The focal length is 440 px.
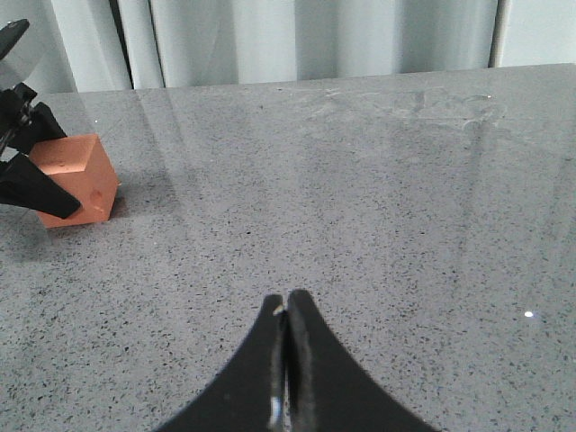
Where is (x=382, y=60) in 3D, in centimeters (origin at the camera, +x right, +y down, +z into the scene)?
(15.5, -23.1, 70.9)

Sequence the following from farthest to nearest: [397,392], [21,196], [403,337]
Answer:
1. [21,196]
2. [403,337]
3. [397,392]

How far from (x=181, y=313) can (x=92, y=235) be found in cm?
14.4

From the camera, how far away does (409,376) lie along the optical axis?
259 millimetres

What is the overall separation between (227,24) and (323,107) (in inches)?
8.75

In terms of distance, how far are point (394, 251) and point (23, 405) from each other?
0.27 m

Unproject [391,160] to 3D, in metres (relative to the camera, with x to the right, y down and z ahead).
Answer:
(0.114, -0.048, 0.475)

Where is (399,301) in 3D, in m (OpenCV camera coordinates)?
(0.079, 0.066, 0.307)

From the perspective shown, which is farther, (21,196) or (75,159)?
(75,159)

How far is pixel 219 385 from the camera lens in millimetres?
72

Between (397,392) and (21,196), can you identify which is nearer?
(397,392)

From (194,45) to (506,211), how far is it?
53.7 cm

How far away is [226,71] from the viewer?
74.4 centimetres

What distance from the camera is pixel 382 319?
29.6 centimetres

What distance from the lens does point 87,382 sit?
0.28 metres

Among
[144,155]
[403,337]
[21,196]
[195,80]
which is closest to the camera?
[403,337]

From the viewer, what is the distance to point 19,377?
282mm

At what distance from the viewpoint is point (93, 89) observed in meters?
0.76

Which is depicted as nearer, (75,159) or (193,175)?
(75,159)

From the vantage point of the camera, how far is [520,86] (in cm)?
61.2

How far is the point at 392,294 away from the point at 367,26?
50.1cm

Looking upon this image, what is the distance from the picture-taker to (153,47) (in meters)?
0.71

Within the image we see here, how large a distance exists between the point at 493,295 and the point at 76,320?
0.958 ft
